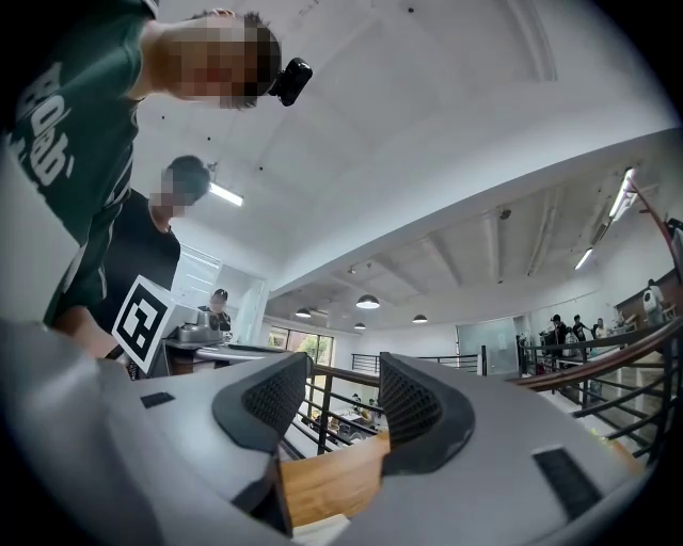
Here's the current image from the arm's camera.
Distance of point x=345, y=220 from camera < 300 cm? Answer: Yes
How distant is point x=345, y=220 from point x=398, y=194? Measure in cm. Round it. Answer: Straight line: 83 cm.
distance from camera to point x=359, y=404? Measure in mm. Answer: Roughly 1064 mm.
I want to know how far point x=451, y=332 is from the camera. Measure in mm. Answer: Close to 5256 mm.
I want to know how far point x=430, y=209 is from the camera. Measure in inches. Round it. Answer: It's about 47 in away.
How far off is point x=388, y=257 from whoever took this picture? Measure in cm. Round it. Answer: Estimated at 428 cm.
